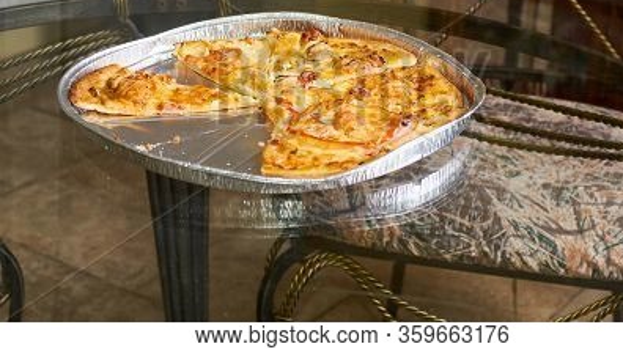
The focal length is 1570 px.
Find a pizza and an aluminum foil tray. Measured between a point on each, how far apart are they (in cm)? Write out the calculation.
Pizza: at (294, 95), depth ≈ 133.8 cm
Aluminum foil tray: at (247, 132), depth ≈ 125.7 cm
Offset in the image plane ≈ 4.6 cm
Depth offset = 133.8 - 125.7 = 8.1 cm
Distance = sqrt(offset in the image plane^2 + depth offset^2) = sqrt(4.6^2 + 8.1^2) = 9.3 cm
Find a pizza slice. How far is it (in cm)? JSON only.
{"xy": [150, 95], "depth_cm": 131.0}
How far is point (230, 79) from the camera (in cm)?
135.4
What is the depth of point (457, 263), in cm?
125.6
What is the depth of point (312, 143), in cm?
123.1
